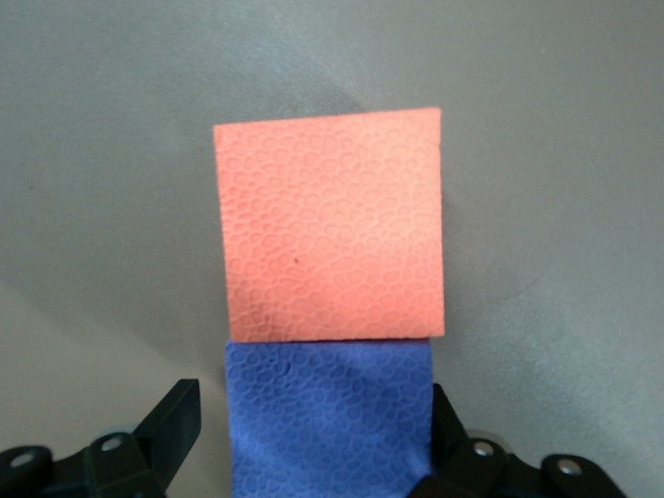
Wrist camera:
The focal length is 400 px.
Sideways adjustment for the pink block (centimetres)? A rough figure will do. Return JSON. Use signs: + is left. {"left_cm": -1}
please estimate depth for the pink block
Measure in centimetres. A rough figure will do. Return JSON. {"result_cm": 11}
